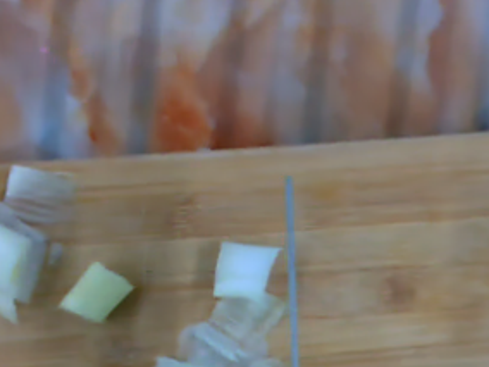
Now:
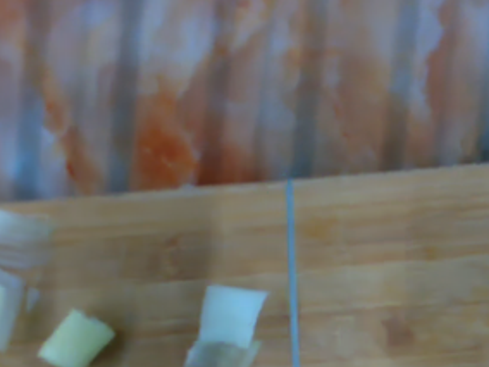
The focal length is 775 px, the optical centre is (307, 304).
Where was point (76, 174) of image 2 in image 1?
[97, 139]
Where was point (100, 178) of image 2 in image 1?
[120, 142]
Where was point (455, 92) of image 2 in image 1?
[454, 69]
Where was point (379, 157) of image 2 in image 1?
[383, 127]
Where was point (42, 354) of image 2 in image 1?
[63, 305]
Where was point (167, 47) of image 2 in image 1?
[187, 22]
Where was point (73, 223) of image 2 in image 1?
[95, 182]
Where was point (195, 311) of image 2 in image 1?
[210, 266]
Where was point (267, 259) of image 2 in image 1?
[278, 219]
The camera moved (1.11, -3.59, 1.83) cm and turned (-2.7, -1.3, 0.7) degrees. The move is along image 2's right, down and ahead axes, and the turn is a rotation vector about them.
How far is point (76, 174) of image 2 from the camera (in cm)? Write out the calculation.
Same point in image 1: (97, 139)
Lens distortion: small
Corrected for the turn = (97, 139) rotated by (2.7, 1.3, -0.7) degrees = (111, 104)
Disparity in y = 104 - 174 = -70 px
Pixels from centre = 104 - 304 = -200 px
Depth = (focal length × move down - pixels from centre × move ahead) / disparity = (775 × (-3.59) - (-200) × 1.83) / (-70) = (-2782.25 - (-366)) / (-70) = -2416.25 / (-70) = 34.5 cm
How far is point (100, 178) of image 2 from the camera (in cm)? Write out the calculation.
Same point in image 1: (120, 142)
Lens distortion: small
Corrected for the turn = (120, 142) rotated by (2.7, 1.3, -0.7) degrees = (134, 107)
Disparity in y = 107 - 178 = -71 px
Pixels from centre = 107 - 304 = -197 px
Depth = (focal length × move down - pixels from centre × move ahead) / disparity = (775 × (-3.59) - (-197) × 1.83) / (-71) = (-2782.25 - (-360.51)) / (-71) = -2421.74 / (-71) = 34.1 cm
